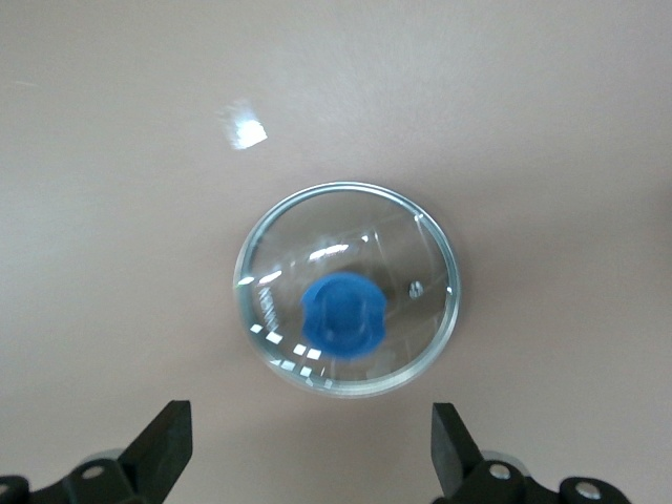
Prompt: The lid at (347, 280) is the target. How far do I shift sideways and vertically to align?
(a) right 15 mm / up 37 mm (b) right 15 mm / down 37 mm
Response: a

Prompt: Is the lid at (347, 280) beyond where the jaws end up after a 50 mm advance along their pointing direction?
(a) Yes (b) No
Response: a

